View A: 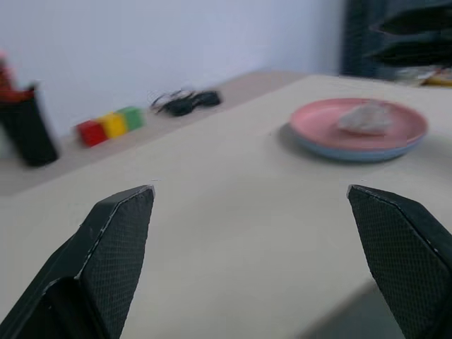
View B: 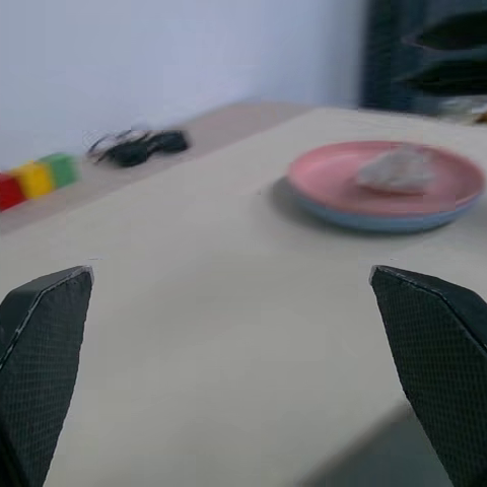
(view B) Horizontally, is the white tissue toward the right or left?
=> Right.
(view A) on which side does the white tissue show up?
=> Right.
